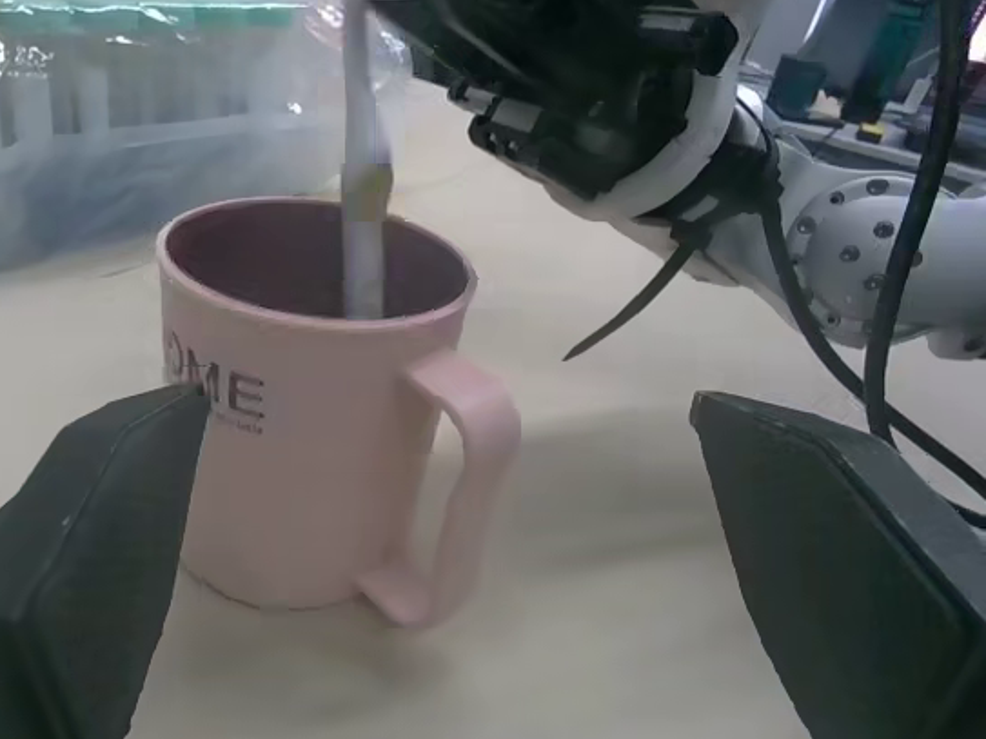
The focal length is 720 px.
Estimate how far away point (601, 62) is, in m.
0.185
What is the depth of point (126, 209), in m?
0.349
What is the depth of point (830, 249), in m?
0.245
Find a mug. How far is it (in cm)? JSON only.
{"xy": [329, 403], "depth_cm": 16.2}
